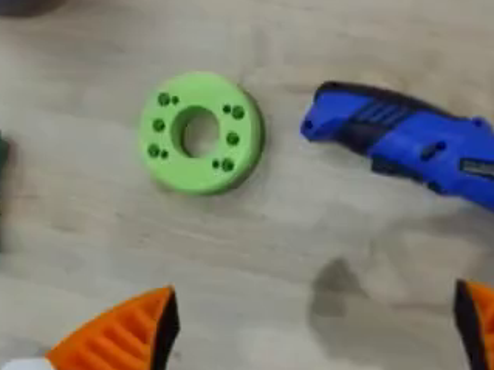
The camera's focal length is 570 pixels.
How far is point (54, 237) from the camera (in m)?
0.451
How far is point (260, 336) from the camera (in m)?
0.423
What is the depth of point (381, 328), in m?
0.407
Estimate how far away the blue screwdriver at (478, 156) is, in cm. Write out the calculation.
Real size ≈ 4.9 cm
Edge pixels: (464, 199), (489, 125)
Apparent size = √((489 - 464)² + (199 - 125)²) = 78 px
Distance from the camera = focal length · real size / apparent size = 570 · 4.9 / 78 = 35.8 cm
